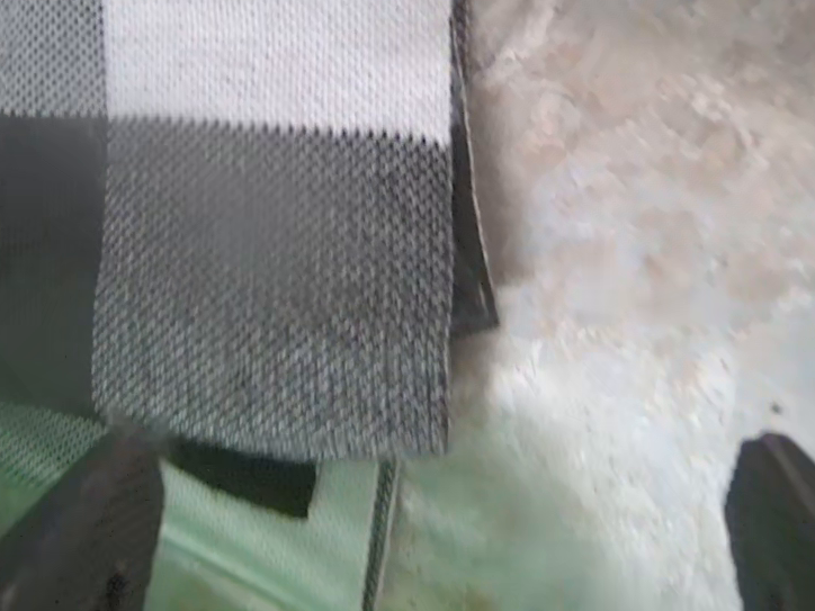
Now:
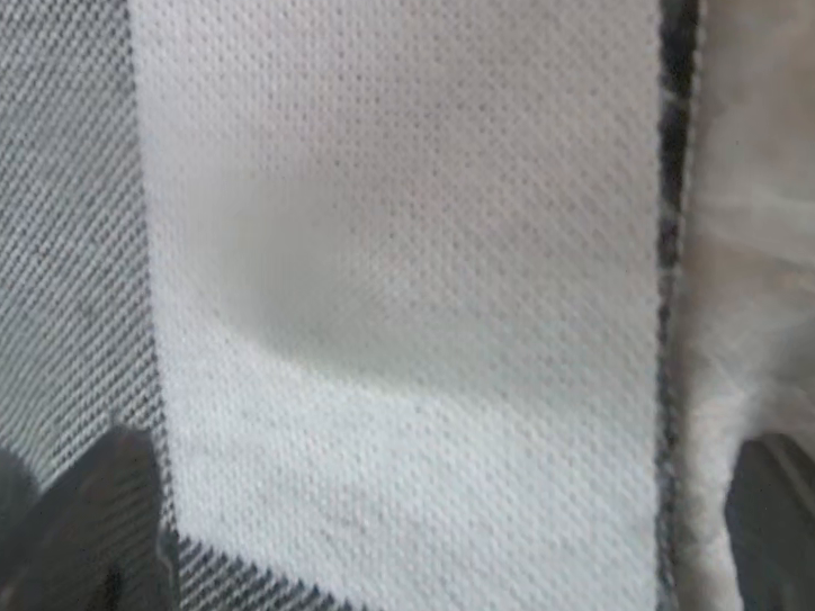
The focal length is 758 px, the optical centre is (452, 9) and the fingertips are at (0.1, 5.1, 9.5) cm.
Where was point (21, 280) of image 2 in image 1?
out of view
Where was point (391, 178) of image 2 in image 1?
out of view
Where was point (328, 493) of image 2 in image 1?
[228, 46]
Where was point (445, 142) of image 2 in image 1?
out of view
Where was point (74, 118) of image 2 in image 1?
out of view
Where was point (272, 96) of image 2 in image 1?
out of view
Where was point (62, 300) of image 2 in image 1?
out of view
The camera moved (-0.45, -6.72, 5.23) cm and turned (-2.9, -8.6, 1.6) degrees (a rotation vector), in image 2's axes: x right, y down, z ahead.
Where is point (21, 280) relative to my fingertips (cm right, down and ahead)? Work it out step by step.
In image 1: out of view, so can't triangulate
Depth: about 13.9 cm
Right of the camera: about -7.9 cm
Down from the camera: about 4.6 cm
From the fingertips = (right, down, depth) - fingertips = (-7.9, 4.6, 13.9) - (0.1, 5.1, 9.5) = (-8.0, -0.5, 4.4) cm
Between the fingers? no
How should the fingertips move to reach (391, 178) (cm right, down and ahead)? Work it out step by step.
In image 1: out of view, so can't triangulate
Depth: about 11.1 cm
Right of the camera: about -0.9 cm
Down from the camera: about 2.3 cm
From the fingertips = (right, down, depth) - fingertips = (-0.9, 2.3, 11.1) - (0.1, 5.1, 9.5) = (-1.0, -2.8, 1.6) cm
Between the fingers? no
